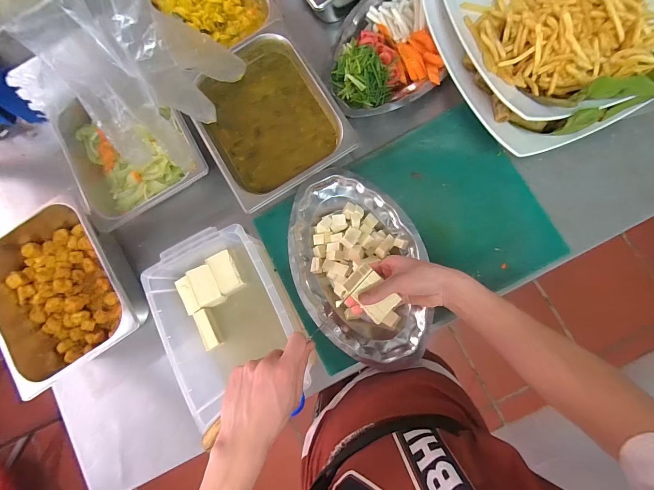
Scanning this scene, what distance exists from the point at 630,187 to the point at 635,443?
0.558 metres

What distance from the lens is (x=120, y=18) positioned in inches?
10.59

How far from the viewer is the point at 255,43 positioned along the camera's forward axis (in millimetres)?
692

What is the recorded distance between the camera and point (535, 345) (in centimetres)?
36.5

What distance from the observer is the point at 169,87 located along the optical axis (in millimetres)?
321

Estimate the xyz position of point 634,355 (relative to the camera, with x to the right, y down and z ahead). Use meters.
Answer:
(1.593, 0.574, 1.591)

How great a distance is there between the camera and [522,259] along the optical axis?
0.595m

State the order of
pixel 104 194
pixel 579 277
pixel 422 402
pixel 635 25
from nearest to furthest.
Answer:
pixel 422 402
pixel 635 25
pixel 104 194
pixel 579 277

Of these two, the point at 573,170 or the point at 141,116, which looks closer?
the point at 141,116

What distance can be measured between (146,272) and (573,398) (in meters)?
0.658

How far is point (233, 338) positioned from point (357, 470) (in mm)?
393

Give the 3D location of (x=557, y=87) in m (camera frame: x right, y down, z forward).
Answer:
(0.384, -0.262, 0.512)

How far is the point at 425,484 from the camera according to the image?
1.004 ft

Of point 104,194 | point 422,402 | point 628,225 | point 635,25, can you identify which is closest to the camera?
point 422,402

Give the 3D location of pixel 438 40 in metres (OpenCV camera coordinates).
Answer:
(0.206, -0.378, 0.568)

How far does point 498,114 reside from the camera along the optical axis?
0.547 meters

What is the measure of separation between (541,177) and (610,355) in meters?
1.668

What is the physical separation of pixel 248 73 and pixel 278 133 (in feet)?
0.576

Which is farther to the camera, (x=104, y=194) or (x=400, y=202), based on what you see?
(x=104, y=194)

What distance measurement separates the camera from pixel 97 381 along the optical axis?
2.328 feet

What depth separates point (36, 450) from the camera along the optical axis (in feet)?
5.864

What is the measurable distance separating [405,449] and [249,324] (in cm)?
42.8

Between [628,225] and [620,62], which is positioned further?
[628,225]
